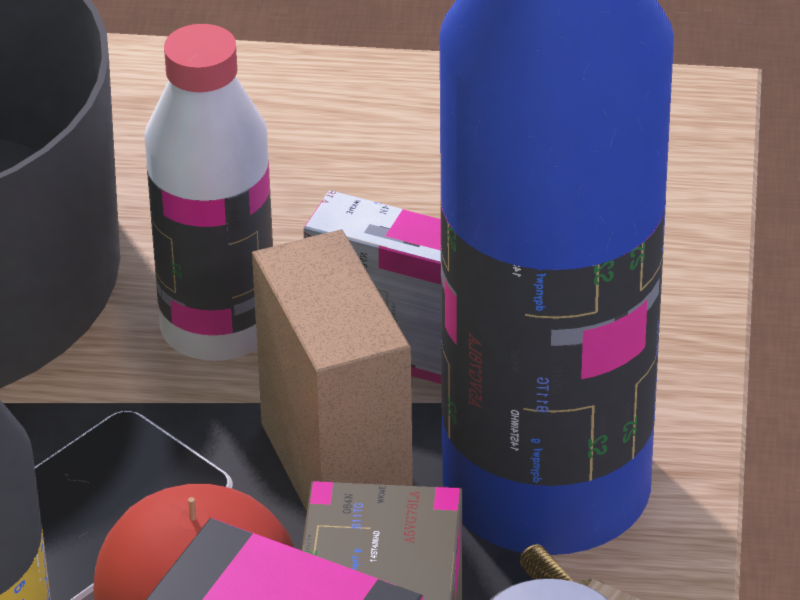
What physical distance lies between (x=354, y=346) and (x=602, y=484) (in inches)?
4.67

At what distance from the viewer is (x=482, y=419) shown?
4.373ft

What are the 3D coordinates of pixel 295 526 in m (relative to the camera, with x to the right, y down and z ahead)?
(-0.043, 0.094, 1.384)

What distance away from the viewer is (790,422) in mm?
2628

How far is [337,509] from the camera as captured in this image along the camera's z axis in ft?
4.23

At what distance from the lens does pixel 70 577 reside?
1353mm

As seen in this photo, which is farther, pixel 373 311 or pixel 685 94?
pixel 685 94

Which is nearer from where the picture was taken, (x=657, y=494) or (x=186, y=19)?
(x=657, y=494)

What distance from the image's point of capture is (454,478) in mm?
1375

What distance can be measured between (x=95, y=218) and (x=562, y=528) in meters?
0.25

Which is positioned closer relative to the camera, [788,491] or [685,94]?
[685,94]

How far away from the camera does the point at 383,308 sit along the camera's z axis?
1.34 meters

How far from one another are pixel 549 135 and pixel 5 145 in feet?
1.39

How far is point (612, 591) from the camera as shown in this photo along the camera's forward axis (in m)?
1.29

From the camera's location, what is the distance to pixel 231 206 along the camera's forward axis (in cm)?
140.8

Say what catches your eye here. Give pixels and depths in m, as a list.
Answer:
- bottle [207, 197]: 1.401 m

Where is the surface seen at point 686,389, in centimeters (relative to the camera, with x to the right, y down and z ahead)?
(12.4, 3.9, 144.5)

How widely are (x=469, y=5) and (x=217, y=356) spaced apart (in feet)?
0.94
